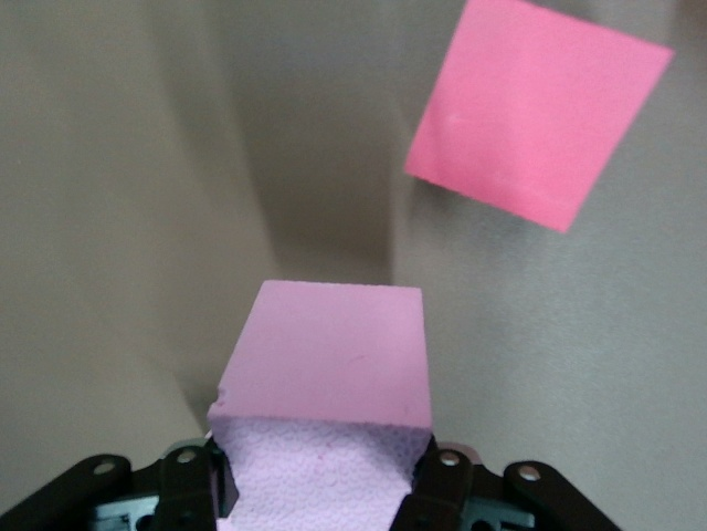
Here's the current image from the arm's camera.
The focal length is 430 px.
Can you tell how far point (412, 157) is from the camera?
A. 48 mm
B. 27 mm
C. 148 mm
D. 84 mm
C

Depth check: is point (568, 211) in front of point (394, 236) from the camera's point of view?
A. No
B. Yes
B

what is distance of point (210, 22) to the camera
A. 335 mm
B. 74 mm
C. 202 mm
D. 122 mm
C

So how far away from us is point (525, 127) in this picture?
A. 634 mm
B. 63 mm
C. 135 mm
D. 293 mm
C

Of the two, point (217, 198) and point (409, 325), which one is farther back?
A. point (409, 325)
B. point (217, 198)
B

